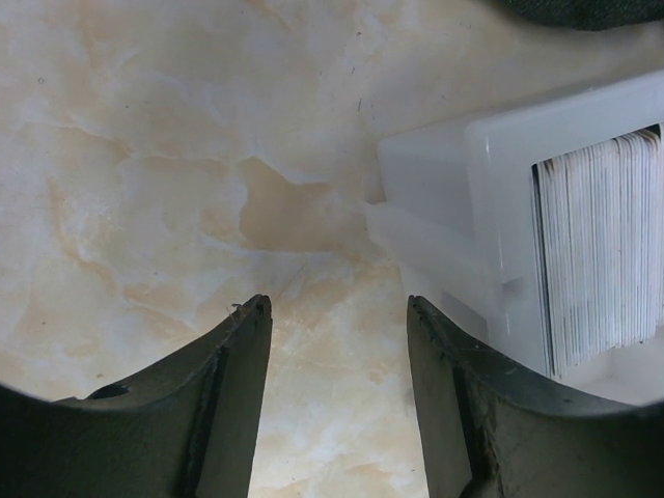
Question: distance camera point (281, 128)
Use inches.
Answer: Around 6 inches

Question: Along the viewing direction, how far away is point (568, 245), in inches?
Answer: Around 4 inches

Question: I need to know: is point (502, 136) over 2.1 inches from the camera?
Answer: Yes

Question: Compute the depth of point (334, 374) in camera coordinates. Use inches.
Answer: Around 7 inches

Question: How far away from the viewer does point (466, 101) sit, in inches?
Answer: Around 6 inches

Question: How far apart are point (281, 128) and point (334, 374) in real space, point to point, in inches?
Answer: Around 4 inches

Question: depth of point (157, 254)
Use inches.
Answer: Around 6 inches

